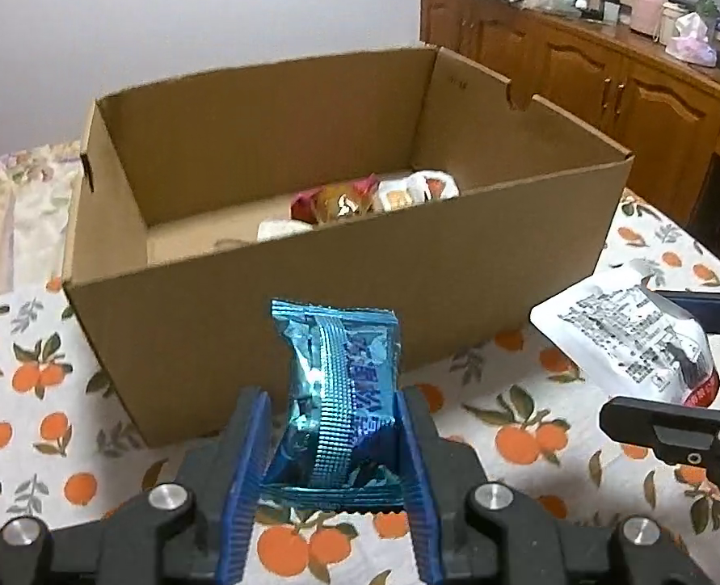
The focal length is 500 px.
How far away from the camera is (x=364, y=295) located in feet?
0.757

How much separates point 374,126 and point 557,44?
1422 millimetres

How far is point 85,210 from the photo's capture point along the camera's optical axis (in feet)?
0.714

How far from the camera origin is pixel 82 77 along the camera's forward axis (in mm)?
1627

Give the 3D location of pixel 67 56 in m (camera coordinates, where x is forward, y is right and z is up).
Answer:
(1.543, -1.142, 0.920)

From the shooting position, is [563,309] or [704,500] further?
[704,500]

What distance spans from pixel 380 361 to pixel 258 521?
0.146m

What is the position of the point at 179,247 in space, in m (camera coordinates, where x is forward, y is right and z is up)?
(0.379, -0.144, 0.035)

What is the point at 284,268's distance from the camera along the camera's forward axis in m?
0.199

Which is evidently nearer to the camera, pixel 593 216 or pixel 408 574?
pixel 408 574

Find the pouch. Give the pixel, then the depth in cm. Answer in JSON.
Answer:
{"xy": [638, 335], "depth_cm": 17.3}

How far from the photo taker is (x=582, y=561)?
2.68 inches

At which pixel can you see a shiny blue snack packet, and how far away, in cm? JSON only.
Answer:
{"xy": [339, 393], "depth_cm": 11.6}

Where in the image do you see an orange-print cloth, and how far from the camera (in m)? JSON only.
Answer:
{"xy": [32, 465], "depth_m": 0.229}

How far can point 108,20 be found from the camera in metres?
1.539

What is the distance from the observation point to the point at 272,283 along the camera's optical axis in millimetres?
202

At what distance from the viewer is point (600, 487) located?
0.233 m

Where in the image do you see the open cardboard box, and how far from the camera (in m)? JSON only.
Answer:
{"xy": [339, 270], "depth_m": 0.213}

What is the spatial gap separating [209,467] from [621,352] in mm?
152

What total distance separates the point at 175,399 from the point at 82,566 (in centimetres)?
17.2

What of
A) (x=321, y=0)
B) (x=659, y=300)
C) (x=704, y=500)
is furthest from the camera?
(x=321, y=0)
